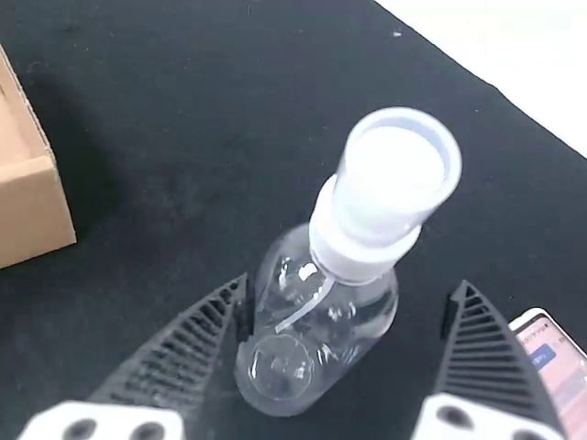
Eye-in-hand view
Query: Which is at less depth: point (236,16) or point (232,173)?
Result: Point (232,173).
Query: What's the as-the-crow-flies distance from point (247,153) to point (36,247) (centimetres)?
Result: ~12.0 centimeters.
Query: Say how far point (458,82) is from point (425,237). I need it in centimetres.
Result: ~16.3 centimeters.
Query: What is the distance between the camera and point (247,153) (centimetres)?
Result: ~25.0 centimeters.
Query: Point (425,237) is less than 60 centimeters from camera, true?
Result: Yes.
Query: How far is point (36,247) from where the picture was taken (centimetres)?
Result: ~18.4 centimeters.
